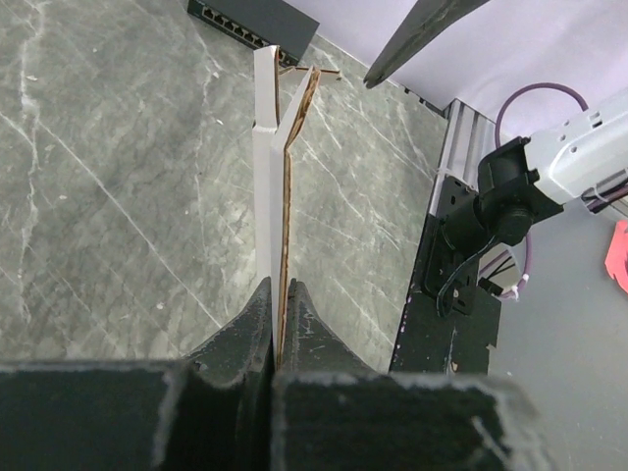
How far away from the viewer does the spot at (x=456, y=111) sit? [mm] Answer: 703mm
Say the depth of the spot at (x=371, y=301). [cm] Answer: 45.6cm
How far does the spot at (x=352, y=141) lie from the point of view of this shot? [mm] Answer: 563mm
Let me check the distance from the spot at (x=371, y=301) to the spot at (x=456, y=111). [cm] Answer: 40.9cm
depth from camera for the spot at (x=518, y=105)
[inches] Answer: 27.3in
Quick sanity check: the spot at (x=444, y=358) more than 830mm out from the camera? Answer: nope
